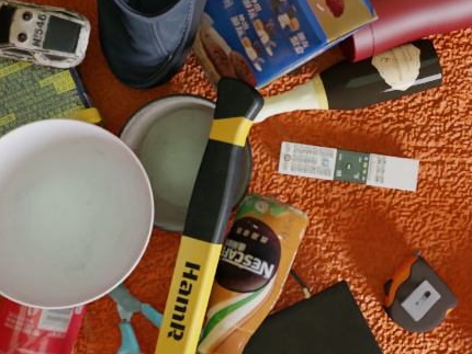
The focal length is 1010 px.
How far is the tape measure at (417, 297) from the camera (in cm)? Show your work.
Edge pixels: (395, 272), (440, 324)
Physical size parallel to the image plane ≈ 6.0 cm
Apparent size = √((440 − 395)² + (324 − 272)²) = 69 px
Distance from the camera = focal length × physical size ÷ apparent size = 1010 × 6.0 ÷ 69 = 87.8 cm
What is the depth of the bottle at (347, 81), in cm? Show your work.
Edge pixels: (255, 118), (440, 65)
Physical size parallel to the image plane ≈ 17.0 cm
Apparent size = √((440 − 255)² + (118 − 65)²) = 192 px
Distance from the camera = focal length × physical size ÷ apparent size = 1010 × 17.0 ÷ 192 = 89.4 cm
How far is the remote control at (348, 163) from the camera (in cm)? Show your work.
Edge pixels: (279, 157), (417, 175)
Physical size parallel to the image plane ≈ 12.5 cm
Apparent size = √((417 − 279)² + (175 − 157)²) = 139 px
Distance from the camera = focal length × physical size ÷ apparent size = 1010 × 12.5 ÷ 139 = 90.8 cm
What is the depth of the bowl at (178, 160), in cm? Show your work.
Edge pixels: (136, 111), (182, 229)
Physical size parallel to the image plane ≈ 10.9 cm
Apparent size = √((182 − 136)² + (229 − 111)²) = 127 px
Distance from the camera = focal length × physical size ÷ apparent size = 1010 × 10.9 ÷ 127 = 86.7 cm
